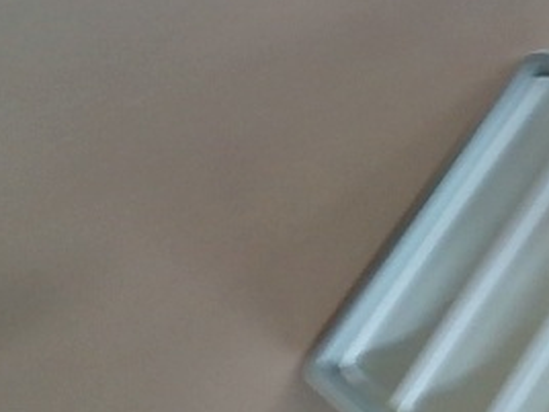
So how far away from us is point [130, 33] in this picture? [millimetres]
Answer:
436 mm or so.
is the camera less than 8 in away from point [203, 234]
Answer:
no
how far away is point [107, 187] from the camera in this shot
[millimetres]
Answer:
I'd estimate 458 mm.
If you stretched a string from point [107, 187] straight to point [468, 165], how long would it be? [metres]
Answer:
Estimated: 0.245 m.
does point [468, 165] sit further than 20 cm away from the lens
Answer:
yes
